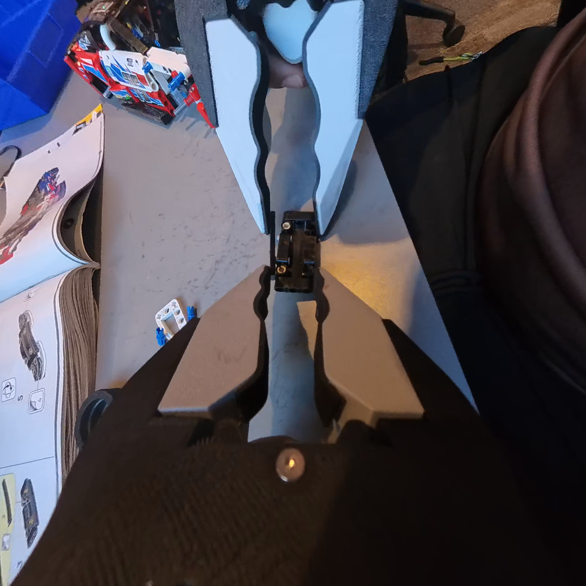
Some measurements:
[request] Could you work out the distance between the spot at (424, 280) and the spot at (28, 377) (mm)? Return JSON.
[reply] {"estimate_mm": 298}
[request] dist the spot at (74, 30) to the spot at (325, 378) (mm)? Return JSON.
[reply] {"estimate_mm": 684}
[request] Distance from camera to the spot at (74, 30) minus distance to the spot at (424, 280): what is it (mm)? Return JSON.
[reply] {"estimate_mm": 274}
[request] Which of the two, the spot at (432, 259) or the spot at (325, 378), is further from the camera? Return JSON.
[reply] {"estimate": "spot at (432, 259)"}
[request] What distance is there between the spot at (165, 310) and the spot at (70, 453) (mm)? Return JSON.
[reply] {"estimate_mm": 118}
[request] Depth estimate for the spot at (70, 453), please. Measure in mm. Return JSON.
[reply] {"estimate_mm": 176}
